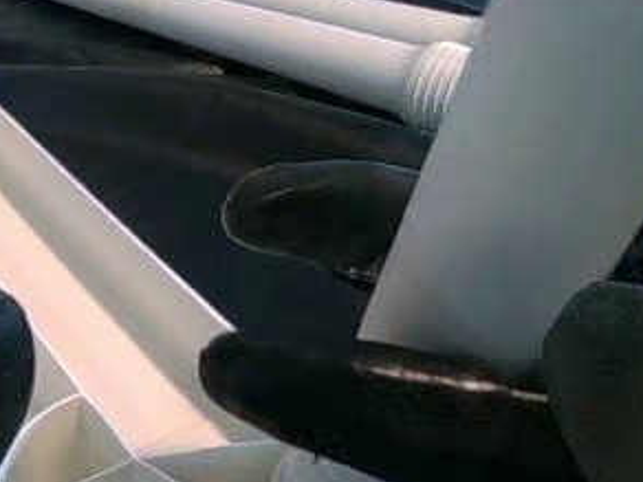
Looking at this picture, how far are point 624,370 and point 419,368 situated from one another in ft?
0.182

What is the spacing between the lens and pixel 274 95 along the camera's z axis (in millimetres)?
456

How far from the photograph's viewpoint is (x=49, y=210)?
0.320 m

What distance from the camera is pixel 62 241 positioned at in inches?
12.27

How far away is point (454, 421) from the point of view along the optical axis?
14.3 cm

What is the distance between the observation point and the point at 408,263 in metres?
0.150

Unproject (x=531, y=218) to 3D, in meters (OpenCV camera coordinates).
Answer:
(0.030, -0.003, 0.132)

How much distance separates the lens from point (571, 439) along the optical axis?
0.101 meters

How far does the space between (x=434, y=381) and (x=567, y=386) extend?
0.141ft

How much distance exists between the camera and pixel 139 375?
0.258 m

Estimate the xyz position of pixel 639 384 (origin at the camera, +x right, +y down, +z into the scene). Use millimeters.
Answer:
(30, 14, 88)

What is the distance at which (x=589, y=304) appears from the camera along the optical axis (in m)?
0.100

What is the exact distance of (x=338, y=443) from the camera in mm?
145

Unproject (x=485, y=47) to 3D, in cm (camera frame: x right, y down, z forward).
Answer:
(2.3, -2.7, 12.9)
